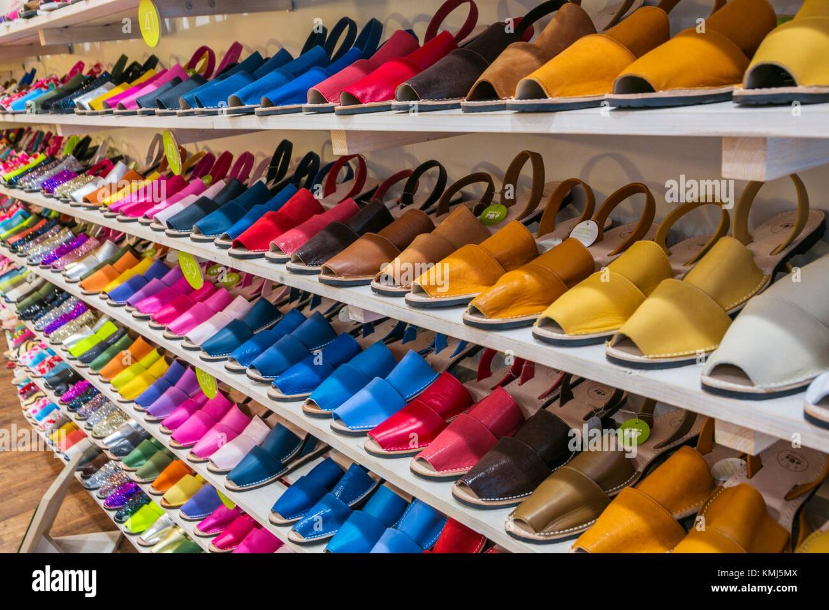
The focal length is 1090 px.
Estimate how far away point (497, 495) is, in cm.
111.3
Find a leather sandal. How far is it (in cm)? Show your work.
Position in the image: (632, 283)
Opposite edges: (542, 341), (726, 212)
Size in pixels = sqrt((726 - 542)^2 + (341 - 212)^2) = 225 px
True size ≈ 21.3 cm
Depth = focal length * true size / size in pixels = 1090 * 21.3 / 225 = 103.2 cm
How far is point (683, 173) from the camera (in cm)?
113.4
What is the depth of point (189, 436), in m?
1.670
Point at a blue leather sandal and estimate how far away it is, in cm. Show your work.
Position in the image: (383, 396)
Opposite edges: (334, 431), (428, 364)
Size in pixels = sqrt((428 - 334)^2 + (431 - 364)^2) = 115 px
True size ≈ 13.7 cm
Depth = focal length * true size / size in pixels = 1090 * 13.7 / 115 = 129.9 cm
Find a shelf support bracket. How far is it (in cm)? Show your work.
Position in the image: (379, 140)
Opposite edges: (331, 143), (462, 134)
Size in pixels = sqrt((462 - 331)^2 + (143 - 134)^2) = 131 px
True size ≈ 14.6 cm
Depth = focal length * true size / size in pixels = 1090 * 14.6 / 131 = 121.5 cm
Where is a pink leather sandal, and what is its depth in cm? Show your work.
Position in the image: (201, 422)
Opposite edges: (171, 446), (228, 398)
Size in pixels = sqrt((228 - 171)^2 + (446 - 398)^2) = 75 px
True size ≈ 11.4 cm
Depth = focal length * true size / size in pixels = 1090 * 11.4 / 75 = 165.7 cm
